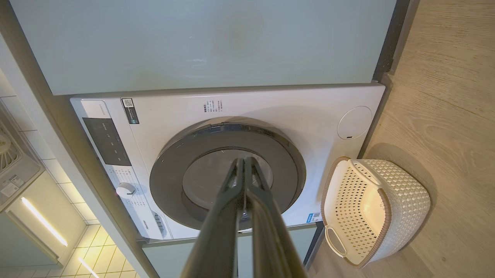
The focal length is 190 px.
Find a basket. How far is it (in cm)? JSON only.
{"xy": [402, 192], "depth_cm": 42.3}
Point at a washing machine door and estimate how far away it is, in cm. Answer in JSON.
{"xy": [173, 169], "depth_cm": 55.1}
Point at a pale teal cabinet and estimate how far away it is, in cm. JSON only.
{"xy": [193, 38], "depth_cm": 39.9}
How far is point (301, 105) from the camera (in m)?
0.517
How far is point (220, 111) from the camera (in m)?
0.496
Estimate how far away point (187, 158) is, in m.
0.533
